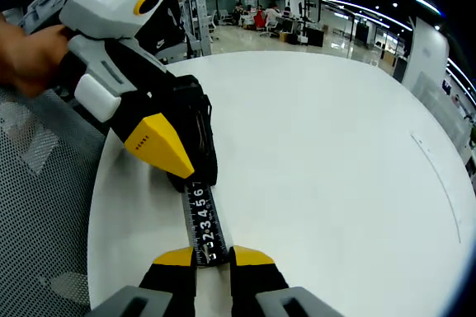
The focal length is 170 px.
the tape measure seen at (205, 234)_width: 2.4 centimeters
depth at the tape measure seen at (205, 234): 11.9 centimeters
